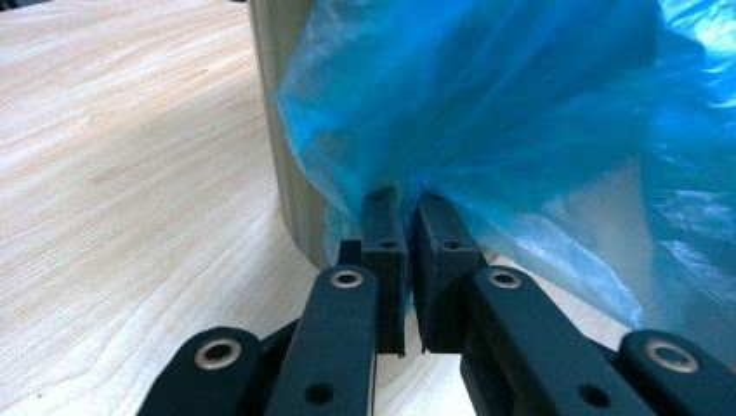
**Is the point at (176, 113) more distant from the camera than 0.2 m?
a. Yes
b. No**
a

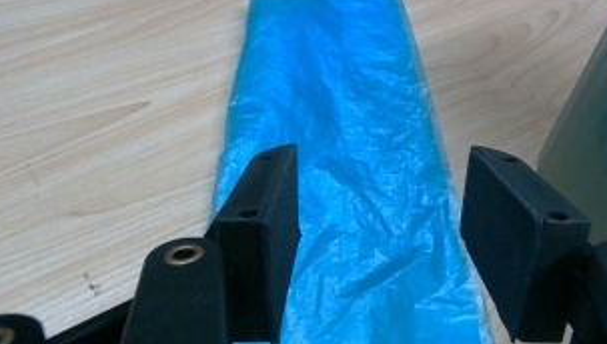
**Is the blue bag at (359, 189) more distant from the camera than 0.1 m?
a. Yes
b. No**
a

